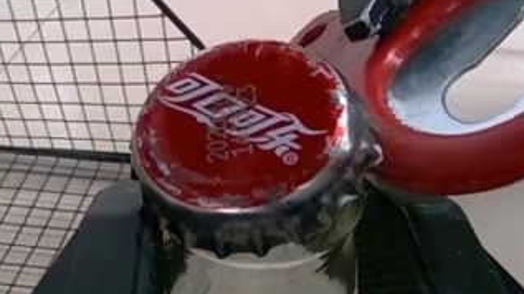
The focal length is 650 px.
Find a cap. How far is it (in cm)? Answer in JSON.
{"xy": [253, 147], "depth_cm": 7.2}
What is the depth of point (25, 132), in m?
0.388
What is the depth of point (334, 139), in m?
0.070
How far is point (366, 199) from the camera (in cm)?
8.2
